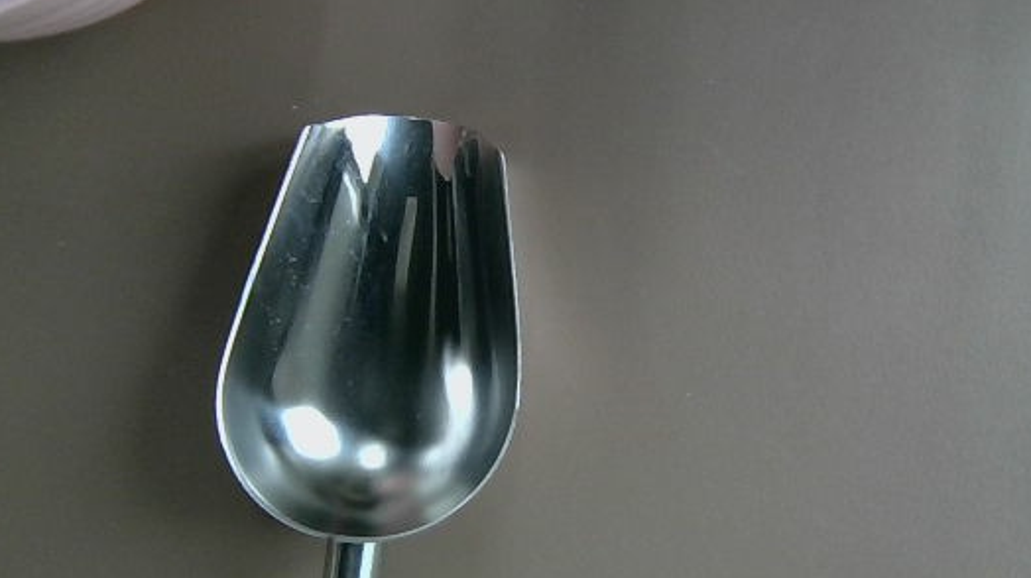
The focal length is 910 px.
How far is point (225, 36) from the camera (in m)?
0.33
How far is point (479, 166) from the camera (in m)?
0.32
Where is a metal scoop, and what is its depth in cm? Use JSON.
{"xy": [372, 346], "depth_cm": 31.5}
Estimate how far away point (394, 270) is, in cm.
31.8
